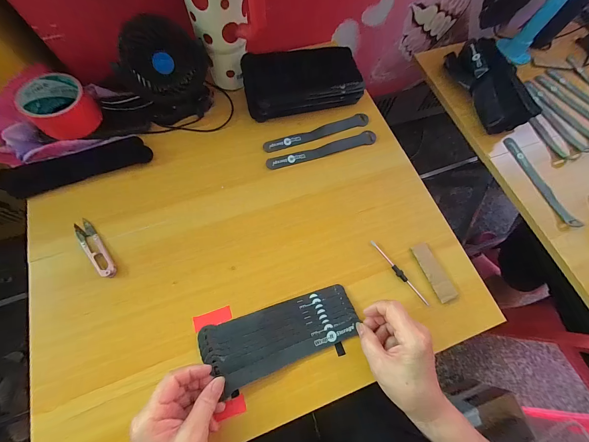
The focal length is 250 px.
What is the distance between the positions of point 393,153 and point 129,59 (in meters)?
0.43

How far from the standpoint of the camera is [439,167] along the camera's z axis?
110.3 centimetres

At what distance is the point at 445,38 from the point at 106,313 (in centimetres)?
90.1

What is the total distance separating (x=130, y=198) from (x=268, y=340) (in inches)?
11.62

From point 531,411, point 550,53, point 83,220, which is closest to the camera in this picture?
point 83,220

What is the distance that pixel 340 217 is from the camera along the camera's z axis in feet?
1.30

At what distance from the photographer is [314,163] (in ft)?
1.38

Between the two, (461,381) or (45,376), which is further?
(461,381)

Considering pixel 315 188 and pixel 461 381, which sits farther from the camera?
pixel 461 381

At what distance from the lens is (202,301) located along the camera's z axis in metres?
0.34

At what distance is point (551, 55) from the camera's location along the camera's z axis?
22.82 inches

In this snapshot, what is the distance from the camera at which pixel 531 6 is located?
23.57 inches

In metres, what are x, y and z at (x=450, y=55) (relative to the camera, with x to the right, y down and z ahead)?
(0.334, -0.353, 0.536)

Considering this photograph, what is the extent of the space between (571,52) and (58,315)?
110.6 cm

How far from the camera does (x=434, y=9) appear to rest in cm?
54.1

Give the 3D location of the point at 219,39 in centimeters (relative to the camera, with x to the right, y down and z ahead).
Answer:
(-11.2, -27.3, 37.7)

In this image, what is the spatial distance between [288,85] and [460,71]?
378mm

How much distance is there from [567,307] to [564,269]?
19.3cm

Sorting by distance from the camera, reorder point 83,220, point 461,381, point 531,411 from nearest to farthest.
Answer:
1. point 83,220
2. point 531,411
3. point 461,381

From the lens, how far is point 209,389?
0.905 ft

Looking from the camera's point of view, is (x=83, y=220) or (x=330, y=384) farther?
(x=83, y=220)

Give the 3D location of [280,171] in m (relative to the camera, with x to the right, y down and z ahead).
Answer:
(-0.022, -0.082, 0.414)

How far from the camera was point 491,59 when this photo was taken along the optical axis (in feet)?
1.58
